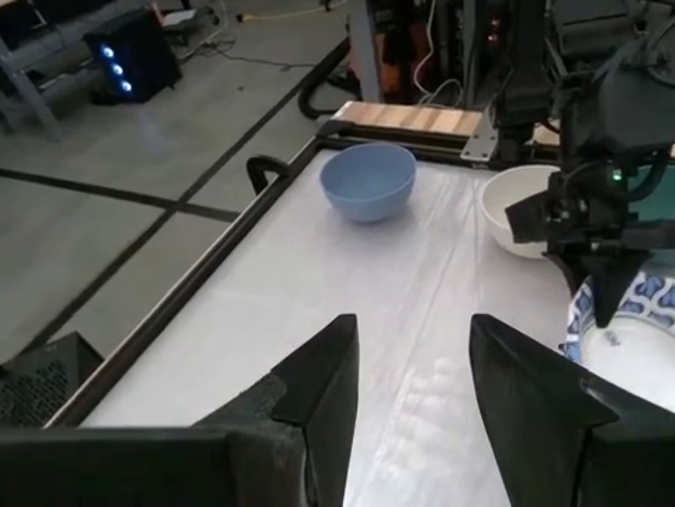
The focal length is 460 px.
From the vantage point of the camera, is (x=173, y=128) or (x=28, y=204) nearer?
(x=28, y=204)

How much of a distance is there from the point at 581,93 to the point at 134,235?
7.729ft

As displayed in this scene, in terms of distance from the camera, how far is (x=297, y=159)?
0.885 m

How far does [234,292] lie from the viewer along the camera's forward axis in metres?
0.680

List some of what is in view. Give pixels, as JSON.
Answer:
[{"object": "cream bowl", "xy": [498, 210]}]

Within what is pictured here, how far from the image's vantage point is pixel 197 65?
4048 millimetres

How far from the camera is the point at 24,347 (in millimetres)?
1945

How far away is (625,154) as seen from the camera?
0.346 metres

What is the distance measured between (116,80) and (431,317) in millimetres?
3697

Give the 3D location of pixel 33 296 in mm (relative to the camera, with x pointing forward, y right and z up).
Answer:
(2171, -1386, -196)

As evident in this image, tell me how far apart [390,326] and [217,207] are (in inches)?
78.65

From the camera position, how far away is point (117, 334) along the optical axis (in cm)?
189.3

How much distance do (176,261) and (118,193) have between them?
32.66 inches

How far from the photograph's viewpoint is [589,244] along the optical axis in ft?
1.269

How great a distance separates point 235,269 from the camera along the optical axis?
716mm

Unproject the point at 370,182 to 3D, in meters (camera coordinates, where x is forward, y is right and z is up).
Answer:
(0.769, 0.057, 0.120)

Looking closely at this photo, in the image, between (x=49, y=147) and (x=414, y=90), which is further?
(x=49, y=147)

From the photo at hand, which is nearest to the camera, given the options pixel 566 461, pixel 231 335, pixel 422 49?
pixel 566 461
